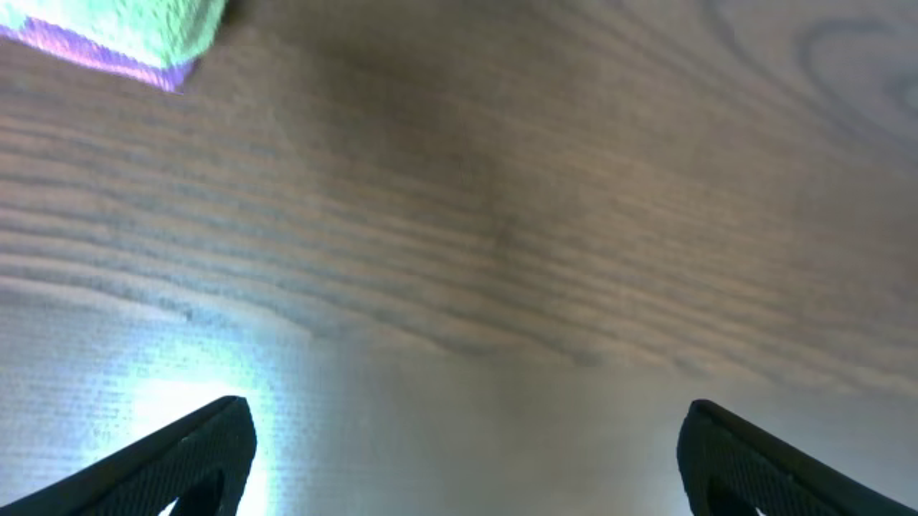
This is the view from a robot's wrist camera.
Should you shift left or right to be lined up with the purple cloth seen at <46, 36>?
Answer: left
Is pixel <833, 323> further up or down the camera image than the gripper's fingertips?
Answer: up
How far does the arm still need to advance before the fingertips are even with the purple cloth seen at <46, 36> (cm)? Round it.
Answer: 13
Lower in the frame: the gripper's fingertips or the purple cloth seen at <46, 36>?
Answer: the gripper's fingertips
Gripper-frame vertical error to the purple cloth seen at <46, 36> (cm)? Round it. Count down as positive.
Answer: -7
